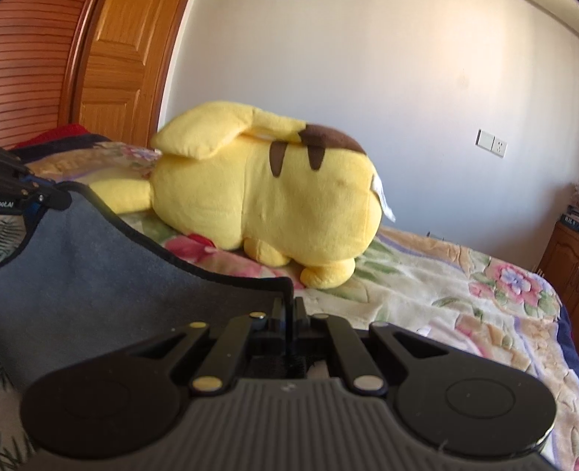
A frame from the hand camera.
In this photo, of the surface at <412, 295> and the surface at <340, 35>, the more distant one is the surface at <340, 35>.
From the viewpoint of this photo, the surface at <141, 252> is 19.6 centimeters away.
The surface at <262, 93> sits 133.4 centimeters from the camera.
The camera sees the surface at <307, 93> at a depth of 126.4 centimeters.
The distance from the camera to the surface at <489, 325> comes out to 34.8 centimeters.
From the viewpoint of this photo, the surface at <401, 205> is 129.4 centimeters away.
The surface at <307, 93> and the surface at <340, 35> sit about 37.0 centimeters from each other.
